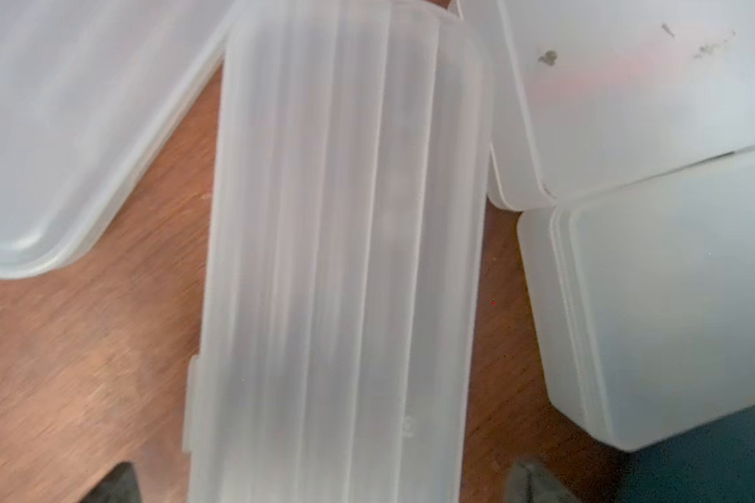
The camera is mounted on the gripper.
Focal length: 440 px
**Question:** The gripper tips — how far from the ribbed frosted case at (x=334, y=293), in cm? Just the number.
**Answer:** 4.0

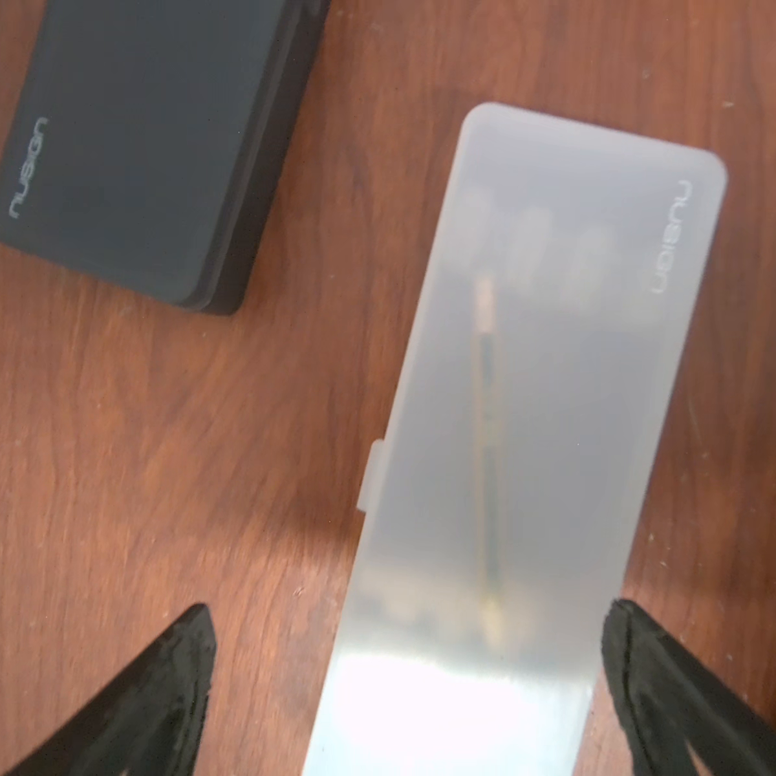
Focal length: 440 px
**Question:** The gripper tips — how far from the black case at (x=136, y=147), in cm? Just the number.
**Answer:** 14.3

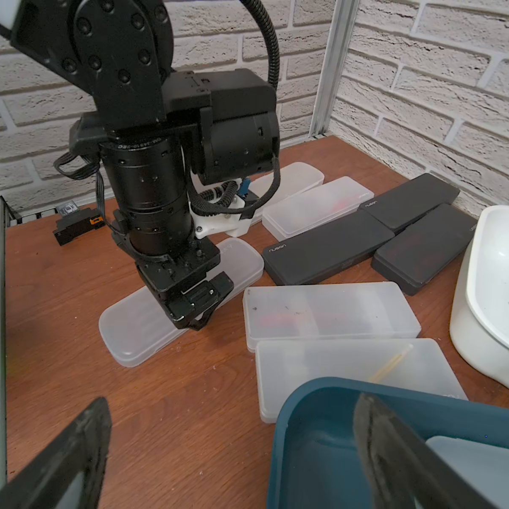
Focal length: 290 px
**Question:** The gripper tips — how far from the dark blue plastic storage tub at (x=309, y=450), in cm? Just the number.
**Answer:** 20.5

